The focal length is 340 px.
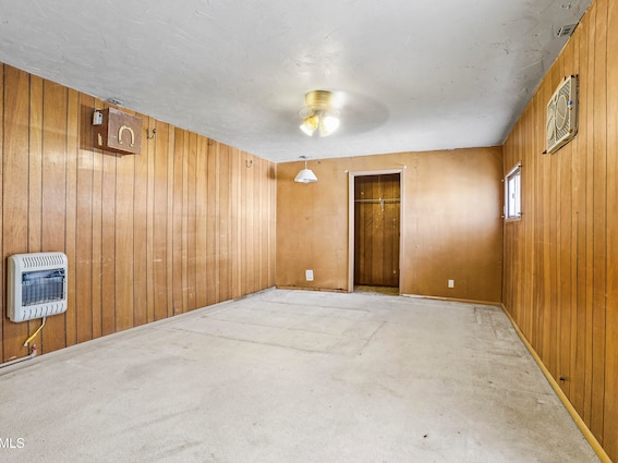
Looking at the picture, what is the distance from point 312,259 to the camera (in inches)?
241

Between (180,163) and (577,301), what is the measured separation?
156 inches

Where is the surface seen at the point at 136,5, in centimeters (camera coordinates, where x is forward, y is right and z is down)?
(185, -94, -123)

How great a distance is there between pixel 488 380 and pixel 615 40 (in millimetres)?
2117

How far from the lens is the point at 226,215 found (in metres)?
4.97

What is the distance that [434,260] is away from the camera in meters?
5.34

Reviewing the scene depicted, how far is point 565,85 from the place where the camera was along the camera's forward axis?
6.95ft

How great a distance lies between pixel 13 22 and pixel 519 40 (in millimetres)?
3105

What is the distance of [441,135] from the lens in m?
4.50

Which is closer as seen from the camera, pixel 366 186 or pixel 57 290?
pixel 57 290

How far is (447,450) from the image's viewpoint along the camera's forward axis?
5.60 feet

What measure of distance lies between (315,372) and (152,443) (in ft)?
3.99

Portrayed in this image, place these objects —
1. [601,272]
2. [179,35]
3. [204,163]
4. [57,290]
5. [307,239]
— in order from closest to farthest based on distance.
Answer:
1. [601,272]
2. [179,35]
3. [57,290]
4. [204,163]
5. [307,239]

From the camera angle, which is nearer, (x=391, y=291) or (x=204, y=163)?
(x=204, y=163)

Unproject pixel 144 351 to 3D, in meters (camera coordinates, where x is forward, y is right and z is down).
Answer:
(2.97, -1.44, 1.05)

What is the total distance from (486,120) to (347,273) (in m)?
3.13

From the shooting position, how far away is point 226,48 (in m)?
2.29

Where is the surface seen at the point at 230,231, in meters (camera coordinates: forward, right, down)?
(5.07, -1.17, 0.00)

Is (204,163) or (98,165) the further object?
(204,163)

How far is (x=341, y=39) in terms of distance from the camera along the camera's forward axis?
86.8 inches

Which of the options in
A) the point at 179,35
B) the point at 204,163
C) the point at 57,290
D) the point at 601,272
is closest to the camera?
the point at 601,272

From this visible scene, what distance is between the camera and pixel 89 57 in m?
2.40

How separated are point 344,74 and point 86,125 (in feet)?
7.71
